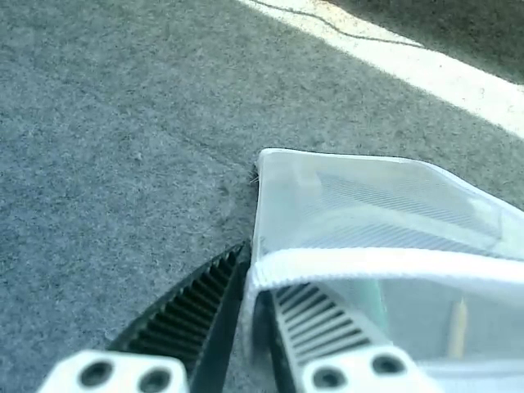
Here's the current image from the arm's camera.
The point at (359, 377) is 19.5 cm above the floor.
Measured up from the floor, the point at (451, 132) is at 0.0 cm.
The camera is 27.2 cm above the floor.
